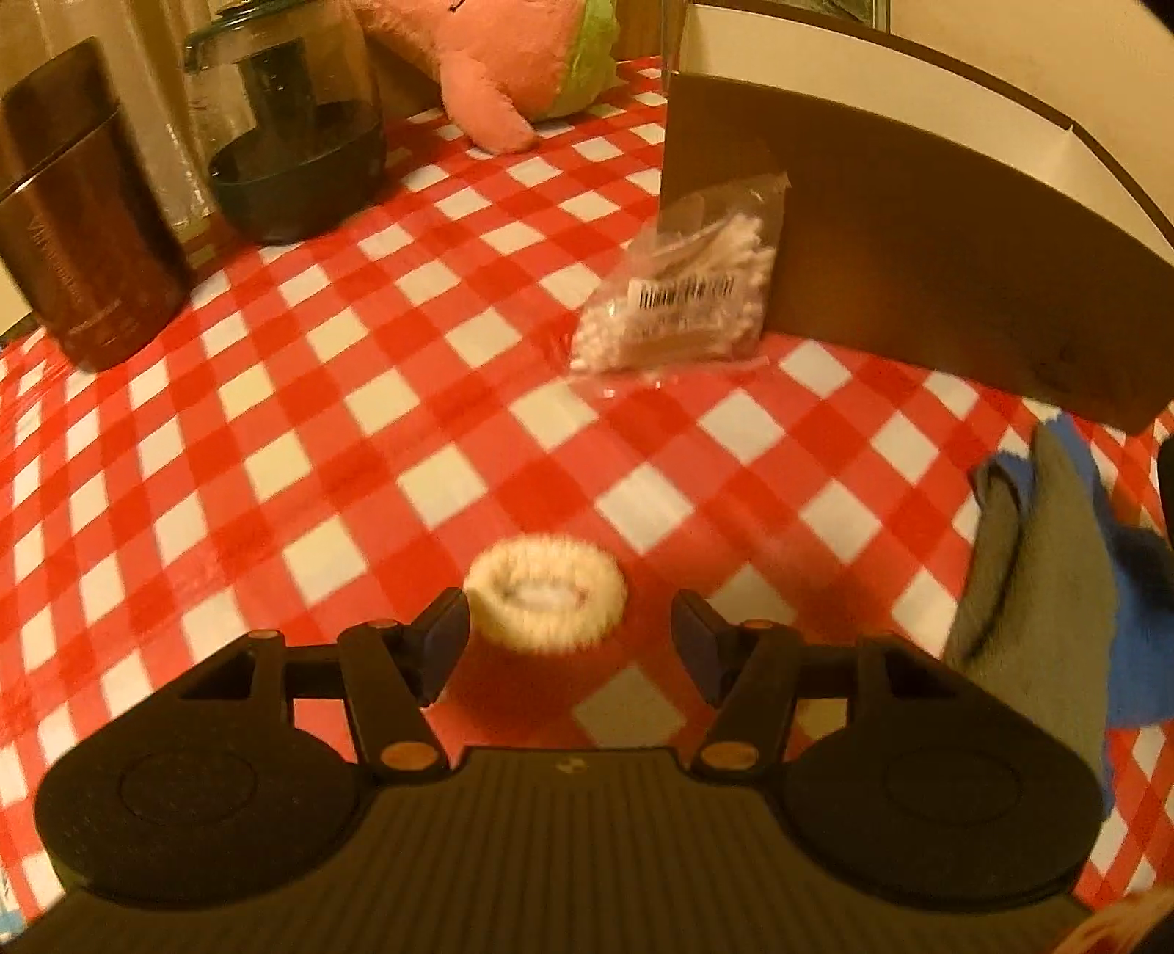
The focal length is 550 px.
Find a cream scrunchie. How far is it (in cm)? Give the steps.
Location: (540, 594)
Endpoints: (545, 535), (545, 653)
Size in pixels = 653 − 535 = 118 px
True size ≈ 3.8 cm
Distance = focal length × true size ÷ size in pixels = 550 × 3.8 ÷ 118 = 17.7 cm
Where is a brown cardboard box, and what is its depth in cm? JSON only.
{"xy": [960, 230], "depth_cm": 16.1}
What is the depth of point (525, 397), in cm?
22.4
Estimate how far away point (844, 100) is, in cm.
30.6
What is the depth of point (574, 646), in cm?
16.5
